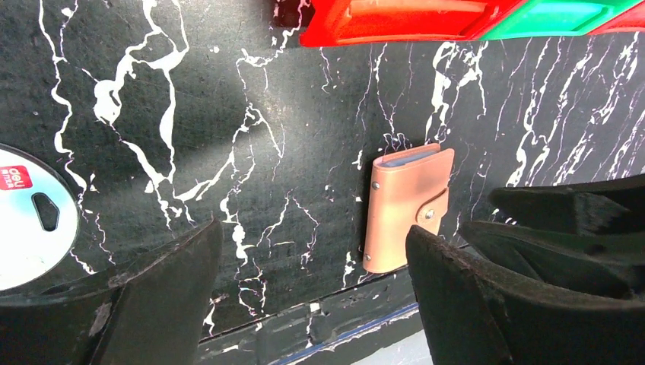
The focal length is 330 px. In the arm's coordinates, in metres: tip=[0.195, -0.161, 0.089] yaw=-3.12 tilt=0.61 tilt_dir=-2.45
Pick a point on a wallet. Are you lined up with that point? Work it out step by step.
Wallet: at (411, 171)
Going straight down, the gripper lands at: (255, 162)
Gap right in the picture ≈ 0.112 m
Gap up in the picture ≈ -0.024 m
Picture right, in the arm's axes = (cos(yaw), sin(yaw)) = (cos(-3.12), sin(-3.12)) = (-1.000, -0.022)
Picture up, in the arm's axes = (-sin(yaw), cos(yaw)) = (0.022, -1.000)
Move = gap right × picture right + gap up × picture up = 0.112 × (-1.000, -0.022) + (-0.024) × (0.022, -1.000) = (-0.113, 0.022) m
New position = tip + move = (0.195, -0.161) + (-0.113, 0.022) = (0.082, -0.139) m
Length of the move = √((-0.113)² + 0.022²) = 0.115 m
Lined up (within 0.02 m)? 0.115 ≥ 0.02, so no
